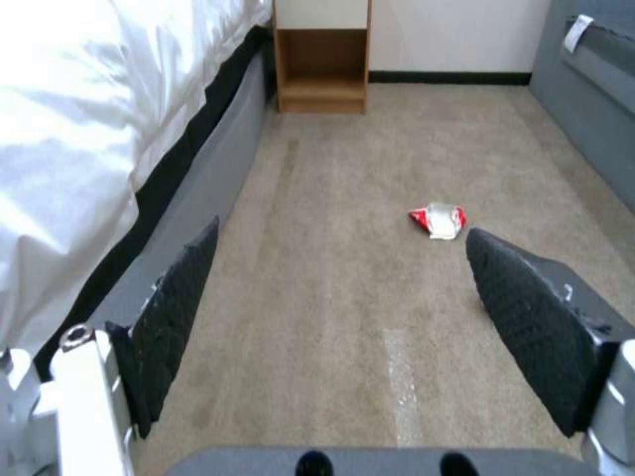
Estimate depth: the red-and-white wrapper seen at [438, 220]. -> The depth is 946mm.
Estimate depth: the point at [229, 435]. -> The depth is 609mm.
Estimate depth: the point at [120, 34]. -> The depth is 483mm.
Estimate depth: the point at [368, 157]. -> The depth is 1237mm.
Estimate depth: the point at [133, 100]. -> The depth is 504mm.
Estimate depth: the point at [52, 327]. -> The depth is 390mm.
